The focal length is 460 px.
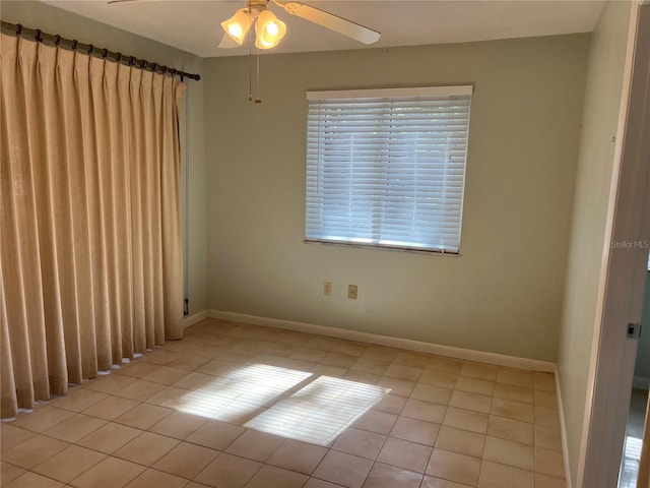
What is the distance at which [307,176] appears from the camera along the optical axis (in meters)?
3.81

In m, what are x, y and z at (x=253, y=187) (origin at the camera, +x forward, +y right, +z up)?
(3.99, -0.62, 0.49)

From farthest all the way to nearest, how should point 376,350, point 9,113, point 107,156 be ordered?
point 376,350 → point 107,156 → point 9,113

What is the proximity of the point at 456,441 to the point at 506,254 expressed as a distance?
1.44 meters

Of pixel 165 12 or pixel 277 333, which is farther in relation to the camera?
pixel 277 333

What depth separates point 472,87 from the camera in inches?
128

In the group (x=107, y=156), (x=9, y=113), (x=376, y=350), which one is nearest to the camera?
(x=9, y=113)

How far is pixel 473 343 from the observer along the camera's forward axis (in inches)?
139

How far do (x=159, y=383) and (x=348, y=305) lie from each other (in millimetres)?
1577

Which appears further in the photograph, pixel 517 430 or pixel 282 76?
pixel 282 76

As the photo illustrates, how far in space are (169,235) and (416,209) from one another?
1.91 m

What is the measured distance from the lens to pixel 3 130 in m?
2.38

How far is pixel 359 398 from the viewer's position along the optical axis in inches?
114

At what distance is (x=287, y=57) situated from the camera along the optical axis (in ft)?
12.1

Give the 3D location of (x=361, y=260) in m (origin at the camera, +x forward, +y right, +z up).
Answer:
(3.75, 0.29, -0.14)

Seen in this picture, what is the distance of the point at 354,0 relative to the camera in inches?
97.0

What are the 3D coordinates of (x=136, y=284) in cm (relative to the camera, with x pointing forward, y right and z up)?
(335, -136, -29)

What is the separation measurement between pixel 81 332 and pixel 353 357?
1886 millimetres

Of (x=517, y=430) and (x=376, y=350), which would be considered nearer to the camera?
(x=517, y=430)

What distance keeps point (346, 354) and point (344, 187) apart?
1309mm

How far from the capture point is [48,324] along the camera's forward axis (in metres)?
2.74

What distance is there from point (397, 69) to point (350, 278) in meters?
1.64

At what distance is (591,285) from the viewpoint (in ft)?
6.59
